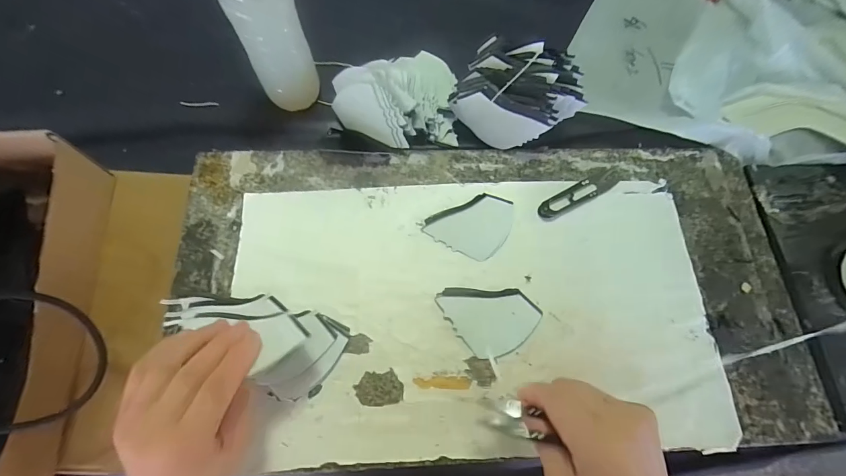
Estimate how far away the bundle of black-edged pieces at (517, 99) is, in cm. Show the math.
Edges: (448, 101), (585, 101)
Real span ≈ 14.8 cm
Apparent span = 585 − 448 = 137 px
Focal length ≈ 380 px
Depth = focal length × real span ÷ apparent span = 380 × 14.8 ÷ 137 = 41.1 cm
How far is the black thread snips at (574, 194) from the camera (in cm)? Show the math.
Edges: (540, 217), (619, 169)
Real span ≈ 9.9 cm
Apparent span = √((619 − 540)² + (217 − 169)²) = 92 px
Depth = focal length × real span ÷ apparent span = 380 × 9.9 ÷ 92 = 40.9 cm
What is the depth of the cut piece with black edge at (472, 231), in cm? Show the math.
Edges: (420, 227), (511, 227)
Real span ≈ 9.3 cm
Apparent span = 511 − 420 = 91 px
Depth = focal length × real span ÷ apparent span = 380 × 9.3 ÷ 91 = 38.8 cm
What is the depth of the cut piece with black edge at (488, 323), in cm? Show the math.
Edges: (441, 311), (542, 311)
Real span ≈ 9.6 cm
Apparent span = 542 − 441 = 101 px
Depth = focal length × real span ÷ apparent span = 380 × 9.6 ÷ 101 = 36.1 cm
